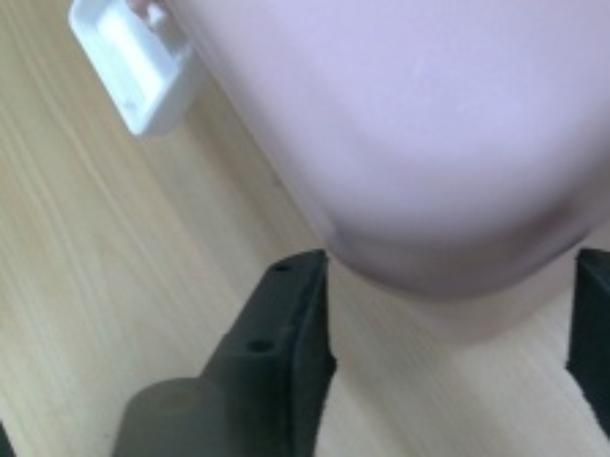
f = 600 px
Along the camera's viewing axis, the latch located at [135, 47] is 16.0 centimeters out.
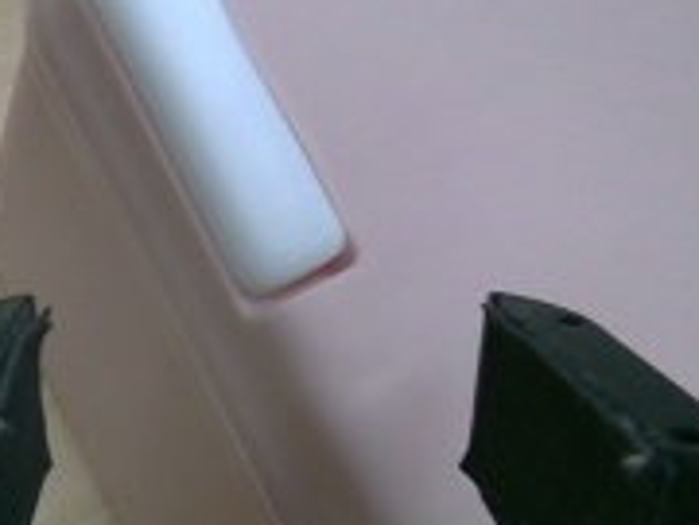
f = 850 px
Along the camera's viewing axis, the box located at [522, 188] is 16.8 centimeters out.
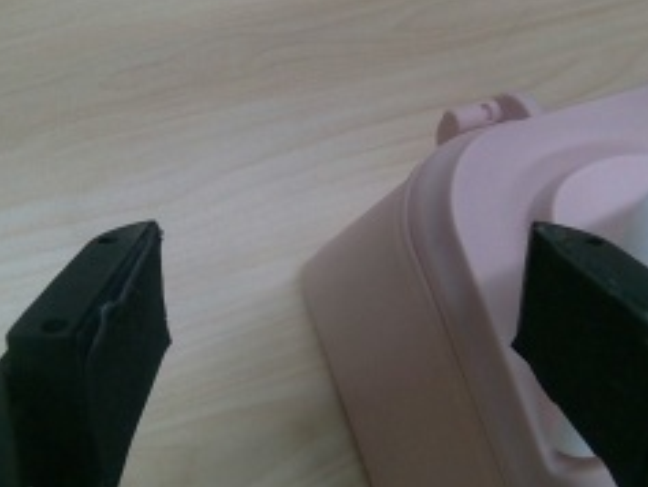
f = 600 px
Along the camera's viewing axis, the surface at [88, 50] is 27.6 centimeters out.
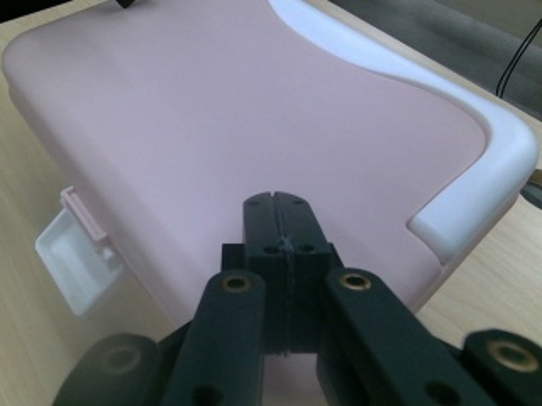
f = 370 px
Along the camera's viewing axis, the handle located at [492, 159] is 14.1 centimeters out.
